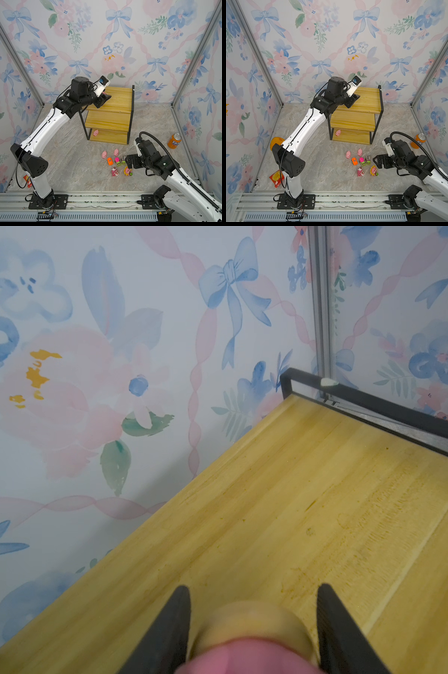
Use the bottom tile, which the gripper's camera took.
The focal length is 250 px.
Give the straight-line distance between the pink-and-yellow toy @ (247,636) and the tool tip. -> I'd put it at 1.6 centimetres.
